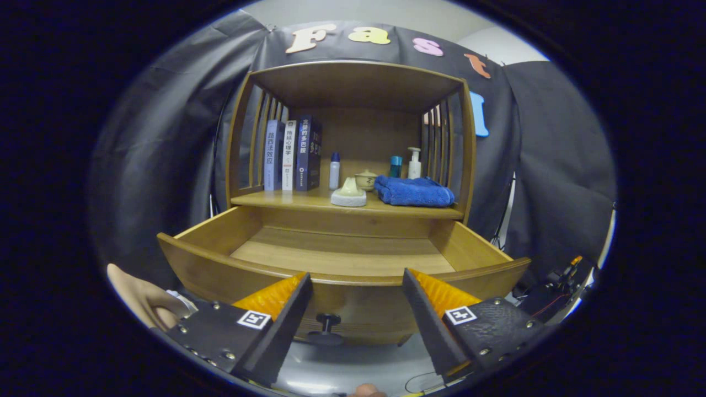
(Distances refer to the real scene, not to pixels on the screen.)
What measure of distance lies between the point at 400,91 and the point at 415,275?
563 millimetres

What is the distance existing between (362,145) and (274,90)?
405mm

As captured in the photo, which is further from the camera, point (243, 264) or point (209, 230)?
point (209, 230)

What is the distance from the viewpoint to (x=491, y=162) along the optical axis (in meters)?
0.71

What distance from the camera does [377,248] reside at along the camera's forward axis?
413 millimetres

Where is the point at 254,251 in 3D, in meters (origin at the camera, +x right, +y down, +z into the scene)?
(-0.228, 0.116, 0.341)

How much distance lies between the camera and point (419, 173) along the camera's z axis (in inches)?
23.18

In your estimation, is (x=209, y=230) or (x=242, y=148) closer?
(x=209, y=230)

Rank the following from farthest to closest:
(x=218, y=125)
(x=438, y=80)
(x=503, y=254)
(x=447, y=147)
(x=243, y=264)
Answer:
(x=218, y=125) > (x=447, y=147) > (x=438, y=80) > (x=503, y=254) > (x=243, y=264)

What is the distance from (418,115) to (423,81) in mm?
273

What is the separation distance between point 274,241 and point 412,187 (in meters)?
0.36

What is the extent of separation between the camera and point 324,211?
0.35 meters

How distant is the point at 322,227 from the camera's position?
1.563 ft

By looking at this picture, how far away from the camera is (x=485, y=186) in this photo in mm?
750

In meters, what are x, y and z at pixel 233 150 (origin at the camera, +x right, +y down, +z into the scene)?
(-0.280, -0.142, 0.317)

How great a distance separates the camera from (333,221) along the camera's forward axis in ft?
1.54

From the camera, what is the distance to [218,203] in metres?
0.65
